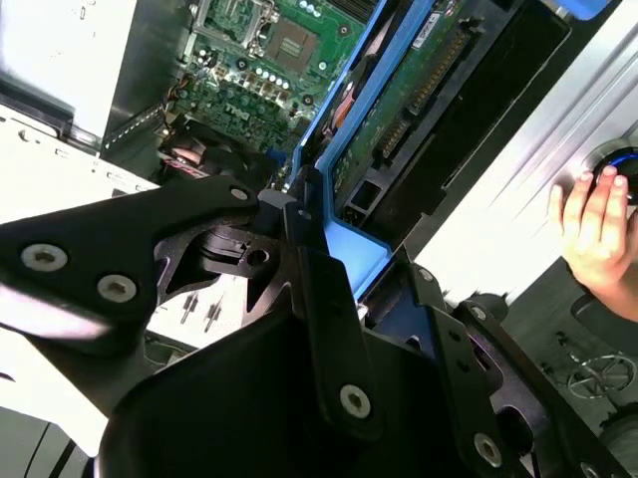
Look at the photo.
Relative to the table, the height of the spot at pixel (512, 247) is 0.0 centimeters.
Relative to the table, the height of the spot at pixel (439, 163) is 32.4 centimeters.
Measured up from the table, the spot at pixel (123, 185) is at 17.0 centimeters.
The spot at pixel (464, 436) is 40.1 centimeters above the table.
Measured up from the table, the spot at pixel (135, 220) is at 37.0 centimeters.
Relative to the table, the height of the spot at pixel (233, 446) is 41.0 centimeters.
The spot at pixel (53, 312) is 39.6 centimeters above the table.
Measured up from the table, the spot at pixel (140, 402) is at 40.6 centimeters.
